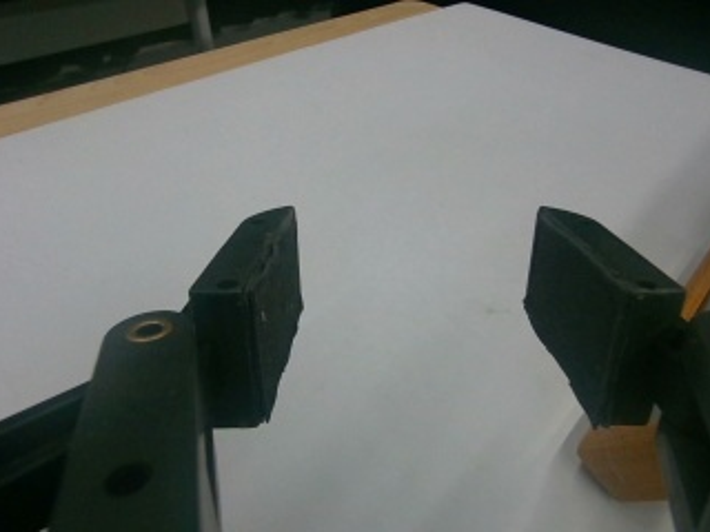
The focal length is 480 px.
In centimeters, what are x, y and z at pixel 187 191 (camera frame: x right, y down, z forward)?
(-9.6, -4.3, 28.3)

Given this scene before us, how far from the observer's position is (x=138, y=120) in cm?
34.0

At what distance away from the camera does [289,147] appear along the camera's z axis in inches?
12.67

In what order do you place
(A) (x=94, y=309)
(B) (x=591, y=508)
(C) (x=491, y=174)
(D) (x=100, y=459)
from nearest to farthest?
(D) (x=100, y=459), (B) (x=591, y=508), (A) (x=94, y=309), (C) (x=491, y=174)

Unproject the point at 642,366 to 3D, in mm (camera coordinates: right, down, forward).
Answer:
(48, 17, 76)

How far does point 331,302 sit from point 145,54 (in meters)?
1.846

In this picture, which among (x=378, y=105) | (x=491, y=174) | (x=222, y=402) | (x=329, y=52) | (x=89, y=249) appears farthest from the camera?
(x=329, y=52)

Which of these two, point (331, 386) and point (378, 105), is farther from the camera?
point (378, 105)

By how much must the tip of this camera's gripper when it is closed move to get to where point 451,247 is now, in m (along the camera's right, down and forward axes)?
(0.040, -0.006, 0.149)

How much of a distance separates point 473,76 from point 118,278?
33.1 centimetres

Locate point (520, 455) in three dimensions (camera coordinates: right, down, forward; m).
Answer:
(0.061, 0.070, 0.174)

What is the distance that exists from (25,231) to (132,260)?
0.204 ft

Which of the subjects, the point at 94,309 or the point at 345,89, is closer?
the point at 94,309

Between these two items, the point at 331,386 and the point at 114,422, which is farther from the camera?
the point at 331,386

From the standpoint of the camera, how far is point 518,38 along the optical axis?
49.2cm

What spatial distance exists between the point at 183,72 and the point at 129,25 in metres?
1.402

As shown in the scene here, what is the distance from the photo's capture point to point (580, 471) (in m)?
0.170

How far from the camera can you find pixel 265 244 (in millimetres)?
91

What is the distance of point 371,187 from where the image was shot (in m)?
0.292

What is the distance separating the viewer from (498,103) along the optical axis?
383mm

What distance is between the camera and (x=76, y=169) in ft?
0.970

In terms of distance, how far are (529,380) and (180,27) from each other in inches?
73.73

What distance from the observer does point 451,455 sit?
6.84 inches

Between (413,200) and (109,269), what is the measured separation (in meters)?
0.164

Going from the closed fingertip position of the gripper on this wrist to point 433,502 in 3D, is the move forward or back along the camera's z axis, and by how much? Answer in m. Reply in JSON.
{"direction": "forward", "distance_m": 0.055}

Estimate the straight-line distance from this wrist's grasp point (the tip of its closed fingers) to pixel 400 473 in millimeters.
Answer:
100

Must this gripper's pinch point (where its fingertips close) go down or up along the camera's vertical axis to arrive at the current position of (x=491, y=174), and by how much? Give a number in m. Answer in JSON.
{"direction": "up", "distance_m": 0.055}
